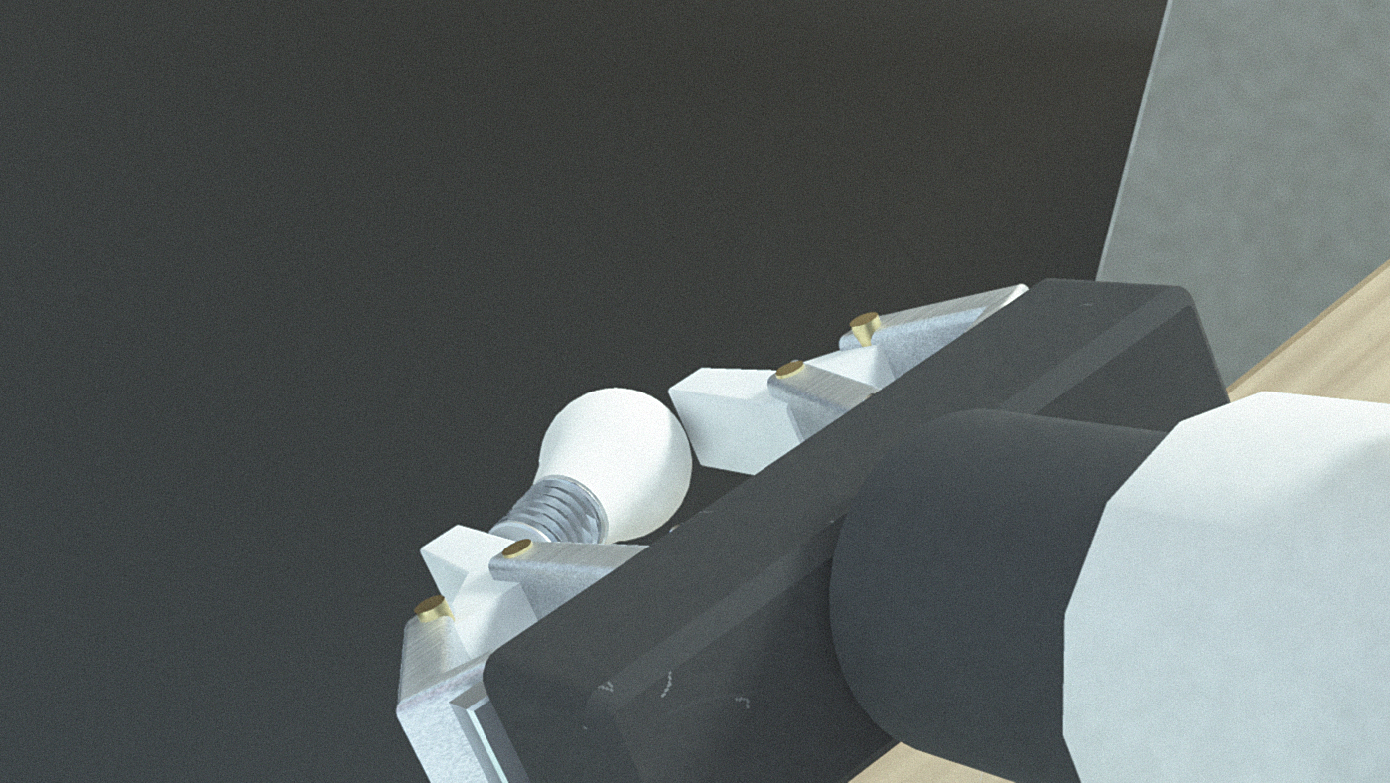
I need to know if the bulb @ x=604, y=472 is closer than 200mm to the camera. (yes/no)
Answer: no
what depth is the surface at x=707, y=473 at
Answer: That's 1428mm.
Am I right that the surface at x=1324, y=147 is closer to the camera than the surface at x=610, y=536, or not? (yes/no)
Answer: no
